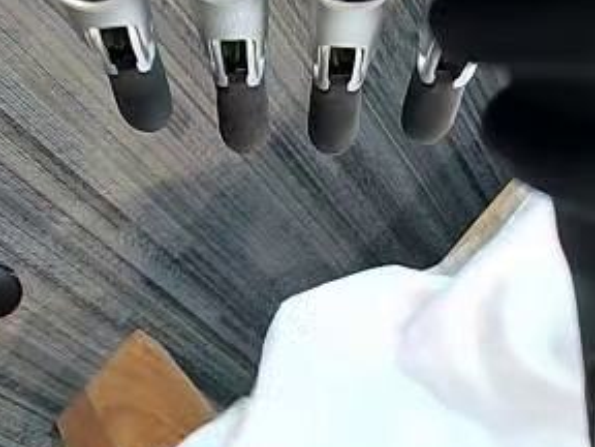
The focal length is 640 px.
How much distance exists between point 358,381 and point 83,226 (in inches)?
14.90

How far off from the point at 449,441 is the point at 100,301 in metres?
0.43

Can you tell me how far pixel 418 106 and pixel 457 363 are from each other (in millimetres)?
246

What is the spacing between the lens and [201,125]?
0.65m

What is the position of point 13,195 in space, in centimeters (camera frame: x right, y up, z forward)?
(-25.7, 2.4, 60.4)

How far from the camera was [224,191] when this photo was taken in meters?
0.68

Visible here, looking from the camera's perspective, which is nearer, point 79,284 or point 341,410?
point 341,410

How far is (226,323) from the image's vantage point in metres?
0.73

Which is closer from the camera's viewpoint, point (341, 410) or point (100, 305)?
point (341, 410)

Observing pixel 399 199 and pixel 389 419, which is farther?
pixel 399 199

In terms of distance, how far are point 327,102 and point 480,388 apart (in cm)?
24.7

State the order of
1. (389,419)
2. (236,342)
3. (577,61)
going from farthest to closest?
(236,342) → (389,419) → (577,61)

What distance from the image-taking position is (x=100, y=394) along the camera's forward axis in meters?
0.66

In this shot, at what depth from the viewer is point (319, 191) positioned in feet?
2.41

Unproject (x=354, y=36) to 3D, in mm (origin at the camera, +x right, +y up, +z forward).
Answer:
(13, 42, 149)

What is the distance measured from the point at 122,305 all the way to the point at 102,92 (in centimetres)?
21.3

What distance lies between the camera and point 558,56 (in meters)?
0.06

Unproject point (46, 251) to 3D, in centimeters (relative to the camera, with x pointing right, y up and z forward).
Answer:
(-23.9, -2.8, 62.8)

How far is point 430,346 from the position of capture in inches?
15.12

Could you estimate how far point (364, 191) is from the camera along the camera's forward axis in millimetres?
761

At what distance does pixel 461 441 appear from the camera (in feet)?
1.09

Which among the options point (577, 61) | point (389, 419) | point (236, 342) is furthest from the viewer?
point (236, 342)

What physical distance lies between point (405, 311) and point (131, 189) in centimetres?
34.2
